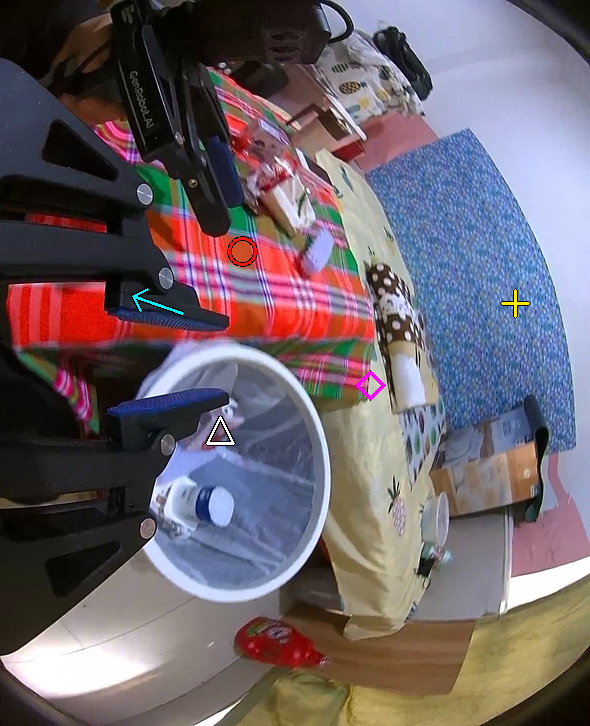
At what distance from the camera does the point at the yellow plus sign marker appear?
Maybe 42.5 inches.
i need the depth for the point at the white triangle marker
Looks like 12.3 inches.
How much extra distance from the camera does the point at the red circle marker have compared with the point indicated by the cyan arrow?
Something like 9.0 inches.
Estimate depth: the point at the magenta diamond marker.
About 26.7 inches.
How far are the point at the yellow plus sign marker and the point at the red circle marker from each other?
That's roughly 57.6 inches.
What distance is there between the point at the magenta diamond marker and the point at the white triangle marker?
18.3 inches
